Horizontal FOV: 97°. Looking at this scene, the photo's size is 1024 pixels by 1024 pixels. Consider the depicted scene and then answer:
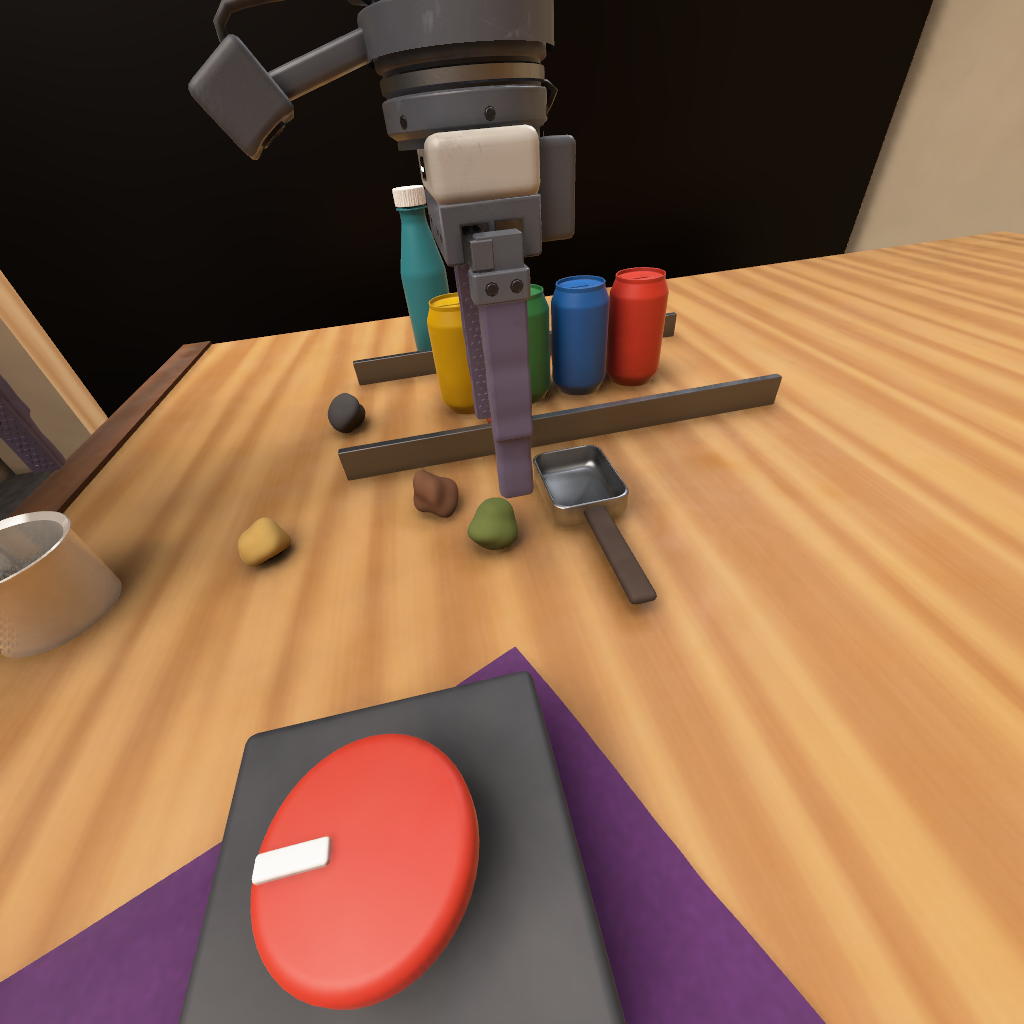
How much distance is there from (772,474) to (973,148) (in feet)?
4.278

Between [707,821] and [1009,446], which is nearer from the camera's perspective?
[707,821]

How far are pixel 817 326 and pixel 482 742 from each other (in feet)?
2.141

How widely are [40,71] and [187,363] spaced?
69.0 centimetres

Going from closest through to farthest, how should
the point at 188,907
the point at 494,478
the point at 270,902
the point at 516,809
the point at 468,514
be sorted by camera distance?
the point at 270,902
the point at 516,809
the point at 188,907
the point at 468,514
the point at 494,478

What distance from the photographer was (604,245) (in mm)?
1149

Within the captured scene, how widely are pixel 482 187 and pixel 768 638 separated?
25.0cm

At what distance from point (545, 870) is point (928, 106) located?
1.720 metres

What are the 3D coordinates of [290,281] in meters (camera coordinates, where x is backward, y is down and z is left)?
(-1.057, -0.540, 0.519)

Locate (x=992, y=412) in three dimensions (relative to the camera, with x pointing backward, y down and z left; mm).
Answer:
(-391, -86, -417)

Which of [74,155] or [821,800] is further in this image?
[74,155]

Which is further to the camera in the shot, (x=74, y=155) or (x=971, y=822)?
(x=74, y=155)

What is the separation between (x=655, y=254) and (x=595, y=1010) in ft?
4.557

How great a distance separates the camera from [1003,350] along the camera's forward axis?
48.0 centimetres

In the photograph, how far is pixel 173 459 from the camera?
1.438ft

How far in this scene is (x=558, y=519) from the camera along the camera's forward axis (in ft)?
1.035

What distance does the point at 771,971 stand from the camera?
0.148m

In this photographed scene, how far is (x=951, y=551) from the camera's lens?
278 mm

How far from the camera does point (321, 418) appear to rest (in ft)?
1.578

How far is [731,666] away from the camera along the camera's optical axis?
0.232m

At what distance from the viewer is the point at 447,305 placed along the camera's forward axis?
0.407m

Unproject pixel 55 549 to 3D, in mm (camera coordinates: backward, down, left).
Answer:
(-262, 22, 265)

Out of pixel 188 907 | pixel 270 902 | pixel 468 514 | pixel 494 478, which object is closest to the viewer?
pixel 270 902
